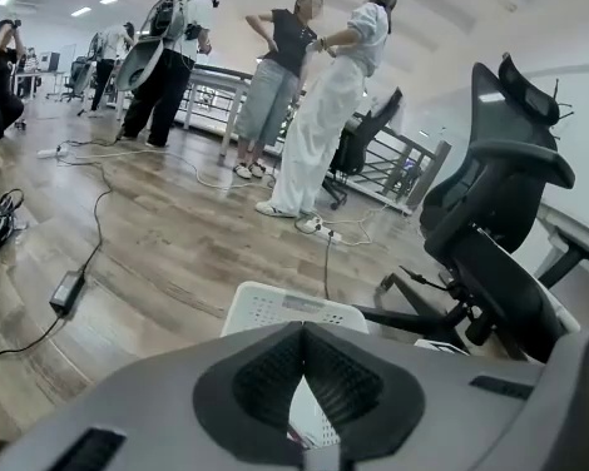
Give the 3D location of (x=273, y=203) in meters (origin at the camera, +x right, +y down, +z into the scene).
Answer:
(-0.117, -0.180, 1.054)

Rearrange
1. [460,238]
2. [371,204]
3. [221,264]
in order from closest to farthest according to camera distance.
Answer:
[460,238] < [221,264] < [371,204]

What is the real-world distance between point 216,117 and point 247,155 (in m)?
1.772

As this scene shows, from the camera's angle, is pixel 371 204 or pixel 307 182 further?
pixel 371 204

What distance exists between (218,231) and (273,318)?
1.751 feet

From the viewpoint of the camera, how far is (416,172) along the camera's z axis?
256.9cm

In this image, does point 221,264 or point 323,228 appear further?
point 323,228

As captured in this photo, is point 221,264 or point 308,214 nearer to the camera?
point 221,264

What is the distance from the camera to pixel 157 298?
441 mm

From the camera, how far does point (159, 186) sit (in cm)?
90.0

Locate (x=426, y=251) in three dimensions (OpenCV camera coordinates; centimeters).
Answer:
(31.0, 3.9, 39.1)

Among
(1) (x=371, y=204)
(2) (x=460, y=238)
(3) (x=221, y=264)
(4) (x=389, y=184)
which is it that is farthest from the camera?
(4) (x=389, y=184)

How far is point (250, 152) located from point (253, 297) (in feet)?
4.740

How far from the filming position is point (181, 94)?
4.037 feet

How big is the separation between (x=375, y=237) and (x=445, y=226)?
1.069 m

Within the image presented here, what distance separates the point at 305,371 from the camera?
0.326 ft

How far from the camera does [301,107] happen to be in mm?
895

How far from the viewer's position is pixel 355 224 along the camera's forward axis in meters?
1.442

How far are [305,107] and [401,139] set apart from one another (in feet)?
6.790

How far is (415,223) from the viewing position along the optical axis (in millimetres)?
2404

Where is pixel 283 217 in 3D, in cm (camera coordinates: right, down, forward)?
(-6.2, -10.6, 110.2)

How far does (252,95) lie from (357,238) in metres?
1.245

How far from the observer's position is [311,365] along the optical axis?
0.315ft
